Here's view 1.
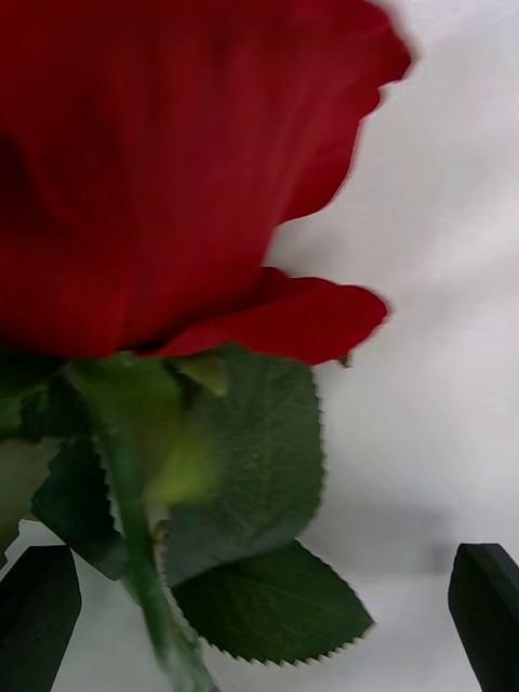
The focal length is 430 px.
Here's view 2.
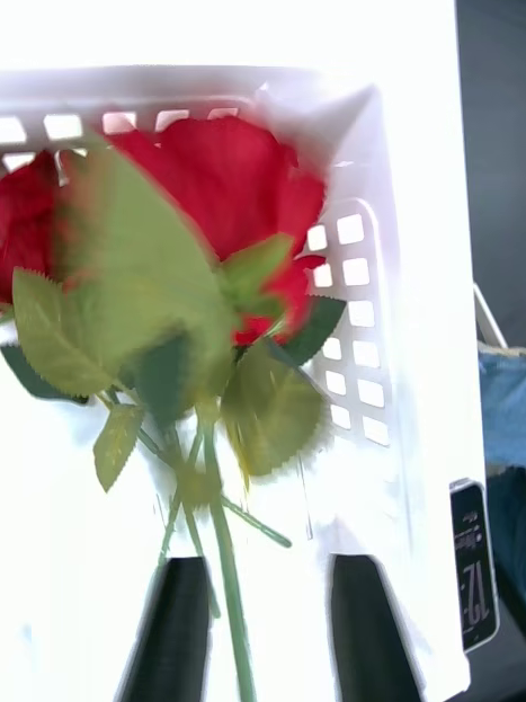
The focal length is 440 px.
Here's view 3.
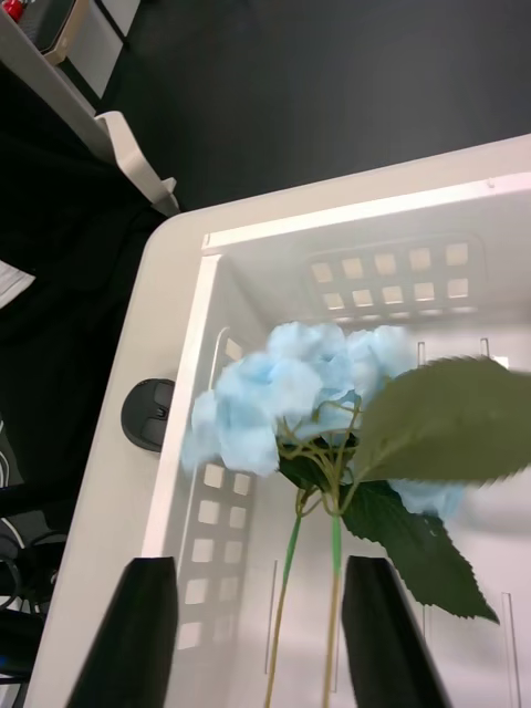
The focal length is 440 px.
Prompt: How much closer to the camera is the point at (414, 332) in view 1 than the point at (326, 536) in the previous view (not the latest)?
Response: 249 millimeters.

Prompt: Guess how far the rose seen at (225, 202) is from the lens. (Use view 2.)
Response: About 222 millimeters.

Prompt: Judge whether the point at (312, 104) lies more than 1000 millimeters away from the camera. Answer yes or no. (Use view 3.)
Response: Yes.

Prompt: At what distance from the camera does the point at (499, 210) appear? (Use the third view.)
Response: About 271 millimeters.

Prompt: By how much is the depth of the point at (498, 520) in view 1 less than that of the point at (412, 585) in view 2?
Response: 166 millimeters.

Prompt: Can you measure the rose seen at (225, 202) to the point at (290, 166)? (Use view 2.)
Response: About 41 millimeters.

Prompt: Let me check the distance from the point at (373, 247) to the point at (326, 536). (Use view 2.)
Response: About 228 millimeters.

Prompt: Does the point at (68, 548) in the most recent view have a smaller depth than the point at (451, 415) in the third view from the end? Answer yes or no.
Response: No.

